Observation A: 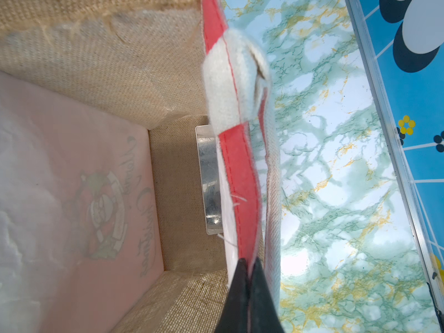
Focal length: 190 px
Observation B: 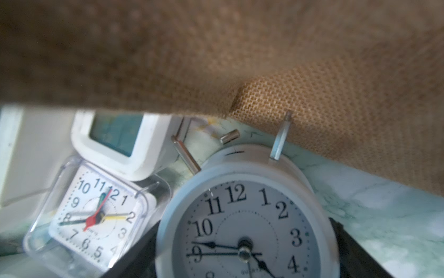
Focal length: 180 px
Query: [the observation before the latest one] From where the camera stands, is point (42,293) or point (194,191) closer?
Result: When point (42,293) and point (194,191) are compared by distance to the camera, the closer is point (42,293).
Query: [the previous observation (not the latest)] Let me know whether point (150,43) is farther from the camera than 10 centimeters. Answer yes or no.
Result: Yes
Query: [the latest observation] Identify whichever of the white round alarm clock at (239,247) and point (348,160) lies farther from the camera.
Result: Between the white round alarm clock at (239,247) and point (348,160), the one lying at greater depth is point (348,160).
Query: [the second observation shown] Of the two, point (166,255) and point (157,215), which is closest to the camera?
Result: Comparing how far point (166,255) and point (157,215) are from the camera, the nearer is point (166,255).
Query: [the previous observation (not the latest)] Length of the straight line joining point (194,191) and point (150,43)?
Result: The direct distance between point (194,191) and point (150,43) works out to 22.3 centimeters.
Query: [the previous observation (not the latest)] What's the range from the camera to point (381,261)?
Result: Point (381,261) sits 27.9 centimeters from the camera.
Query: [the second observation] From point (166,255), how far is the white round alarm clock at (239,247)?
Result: Taking depth into account, point (166,255) and the white round alarm clock at (239,247) are 3.1 centimeters apart.
